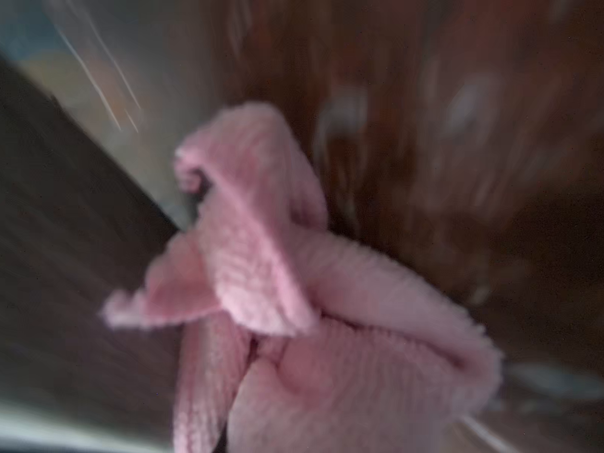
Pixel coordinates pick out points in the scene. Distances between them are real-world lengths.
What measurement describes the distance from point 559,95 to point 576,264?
0.024 metres

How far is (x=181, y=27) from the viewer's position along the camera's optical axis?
6.0 centimetres

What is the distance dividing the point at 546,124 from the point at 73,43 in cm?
15.2

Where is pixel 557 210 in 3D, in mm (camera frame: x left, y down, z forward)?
(-36, -2, 40)

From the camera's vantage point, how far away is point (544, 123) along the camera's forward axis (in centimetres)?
3.6

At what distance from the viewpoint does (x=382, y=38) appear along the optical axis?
40 mm

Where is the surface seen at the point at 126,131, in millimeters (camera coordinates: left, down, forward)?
(82, -41, 111)

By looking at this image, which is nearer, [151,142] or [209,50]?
[209,50]

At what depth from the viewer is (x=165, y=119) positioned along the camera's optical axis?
0.086 meters

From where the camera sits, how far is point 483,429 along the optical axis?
0.079 meters

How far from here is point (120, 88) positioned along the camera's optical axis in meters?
0.092

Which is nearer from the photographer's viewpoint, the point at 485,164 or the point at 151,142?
the point at 485,164

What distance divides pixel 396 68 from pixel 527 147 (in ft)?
0.068

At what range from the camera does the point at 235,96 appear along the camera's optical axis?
0.207ft

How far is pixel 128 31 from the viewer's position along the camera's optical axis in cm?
7.1

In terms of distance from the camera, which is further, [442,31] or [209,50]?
[209,50]

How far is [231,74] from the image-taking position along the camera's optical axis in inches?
2.35

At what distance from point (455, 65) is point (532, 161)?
0.054 ft

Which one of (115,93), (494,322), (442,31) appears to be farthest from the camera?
(115,93)

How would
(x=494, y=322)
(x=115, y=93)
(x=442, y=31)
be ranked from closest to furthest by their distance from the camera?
(x=442, y=31) → (x=494, y=322) → (x=115, y=93)

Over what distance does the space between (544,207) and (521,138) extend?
11 millimetres

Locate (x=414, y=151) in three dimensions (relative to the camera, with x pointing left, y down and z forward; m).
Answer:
(-0.019, -0.012, 0.046)

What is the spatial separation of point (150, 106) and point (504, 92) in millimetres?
100
